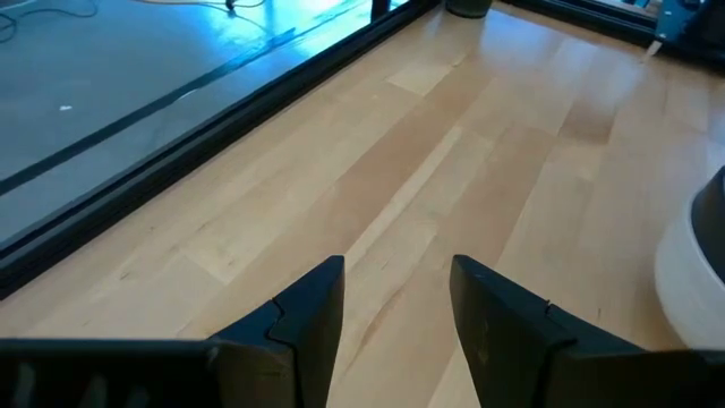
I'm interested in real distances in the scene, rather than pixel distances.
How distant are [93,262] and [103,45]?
94.37 inches

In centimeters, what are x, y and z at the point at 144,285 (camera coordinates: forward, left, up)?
(23.5, 14.3, -5.0)

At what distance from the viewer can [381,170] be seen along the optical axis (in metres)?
0.324

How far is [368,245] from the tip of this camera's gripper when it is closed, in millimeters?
162

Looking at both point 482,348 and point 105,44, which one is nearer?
point 482,348

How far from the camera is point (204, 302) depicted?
0.232 metres

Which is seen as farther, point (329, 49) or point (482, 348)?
point (329, 49)

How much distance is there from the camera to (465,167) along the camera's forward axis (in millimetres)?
337

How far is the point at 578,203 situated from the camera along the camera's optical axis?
0.320 meters

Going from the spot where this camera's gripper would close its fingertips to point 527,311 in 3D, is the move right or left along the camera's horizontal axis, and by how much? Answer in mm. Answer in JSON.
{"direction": "right", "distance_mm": 21}

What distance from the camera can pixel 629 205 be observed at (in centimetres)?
32.4

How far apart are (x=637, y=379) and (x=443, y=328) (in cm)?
20.4

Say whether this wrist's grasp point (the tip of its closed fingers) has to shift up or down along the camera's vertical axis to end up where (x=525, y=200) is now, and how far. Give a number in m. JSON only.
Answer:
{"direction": "up", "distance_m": 0.026}

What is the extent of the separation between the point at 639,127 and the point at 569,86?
0.092 meters

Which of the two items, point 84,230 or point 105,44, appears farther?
point 105,44

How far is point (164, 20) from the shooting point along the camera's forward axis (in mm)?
2278

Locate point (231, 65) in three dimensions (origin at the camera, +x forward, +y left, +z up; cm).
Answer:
(201.2, 73.9, 78.7)

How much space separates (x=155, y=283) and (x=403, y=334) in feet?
0.535

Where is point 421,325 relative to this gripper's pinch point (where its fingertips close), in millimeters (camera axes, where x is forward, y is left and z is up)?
(126, -26, -57)

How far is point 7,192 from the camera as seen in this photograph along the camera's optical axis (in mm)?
1334

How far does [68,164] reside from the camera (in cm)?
142.3

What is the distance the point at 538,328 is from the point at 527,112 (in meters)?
0.393

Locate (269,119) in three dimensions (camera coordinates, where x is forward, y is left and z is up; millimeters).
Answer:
(355, 94, 85)

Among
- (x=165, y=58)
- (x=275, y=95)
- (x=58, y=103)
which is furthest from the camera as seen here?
(x=165, y=58)

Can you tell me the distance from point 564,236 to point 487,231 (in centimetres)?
6.5

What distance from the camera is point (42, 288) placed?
0.227m

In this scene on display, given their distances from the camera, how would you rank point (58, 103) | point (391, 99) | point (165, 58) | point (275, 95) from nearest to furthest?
point (275, 95)
point (391, 99)
point (58, 103)
point (165, 58)
